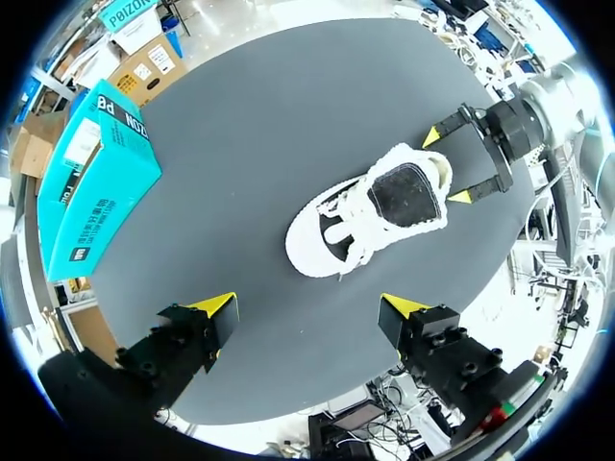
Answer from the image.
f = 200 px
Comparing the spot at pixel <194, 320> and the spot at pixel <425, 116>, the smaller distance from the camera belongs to the spot at pixel <194, 320>.
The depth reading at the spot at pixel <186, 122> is 11.0 inches.
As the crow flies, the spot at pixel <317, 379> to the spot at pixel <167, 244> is 13.0 inches.
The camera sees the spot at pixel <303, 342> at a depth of 10.6 inches.
